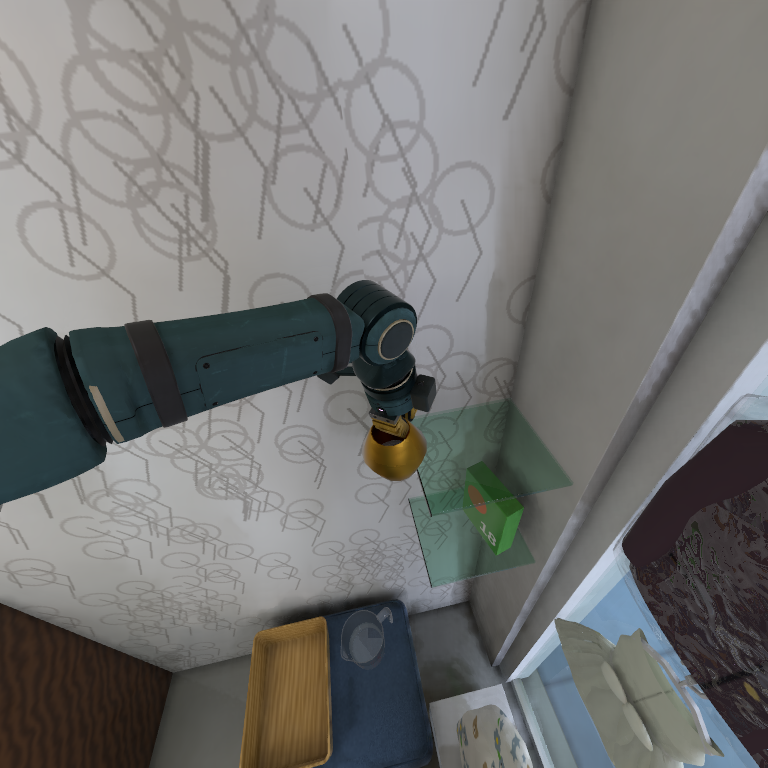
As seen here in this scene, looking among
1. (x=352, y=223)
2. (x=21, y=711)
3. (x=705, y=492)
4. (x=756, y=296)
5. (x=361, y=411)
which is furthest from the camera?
(x=21, y=711)

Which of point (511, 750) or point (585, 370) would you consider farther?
point (511, 750)

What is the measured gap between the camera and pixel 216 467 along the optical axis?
2.013 ft

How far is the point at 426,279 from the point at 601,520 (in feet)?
1.452

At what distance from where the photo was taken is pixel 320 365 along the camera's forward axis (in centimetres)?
27.7

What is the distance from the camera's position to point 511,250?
0.452 metres

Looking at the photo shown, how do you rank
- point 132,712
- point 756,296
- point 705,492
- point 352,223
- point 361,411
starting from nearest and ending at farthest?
point 756,296
point 705,492
point 352,223
point 361,411
point 132,712

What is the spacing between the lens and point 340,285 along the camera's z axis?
17.32 inches

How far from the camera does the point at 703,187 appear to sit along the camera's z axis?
249 mm

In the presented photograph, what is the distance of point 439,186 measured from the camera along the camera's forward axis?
1.269 feet

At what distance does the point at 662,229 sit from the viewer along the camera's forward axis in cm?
28.6

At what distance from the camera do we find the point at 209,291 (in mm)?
415

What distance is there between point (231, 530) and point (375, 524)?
0.347m

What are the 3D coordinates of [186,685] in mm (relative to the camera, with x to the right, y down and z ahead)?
(-761, 1162, 1242)

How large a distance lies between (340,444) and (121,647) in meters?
1.136

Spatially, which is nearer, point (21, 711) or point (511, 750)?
point (511, 750)

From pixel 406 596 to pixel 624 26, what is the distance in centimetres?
145.3

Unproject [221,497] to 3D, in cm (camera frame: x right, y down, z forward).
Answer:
(-33.8, 23.6, 67.0)

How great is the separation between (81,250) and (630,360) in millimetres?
618

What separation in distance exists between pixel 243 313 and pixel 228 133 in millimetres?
221

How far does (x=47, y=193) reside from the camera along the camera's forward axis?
329mm

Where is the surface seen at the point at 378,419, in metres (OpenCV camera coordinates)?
(-0.007, 0.046, 0.419)
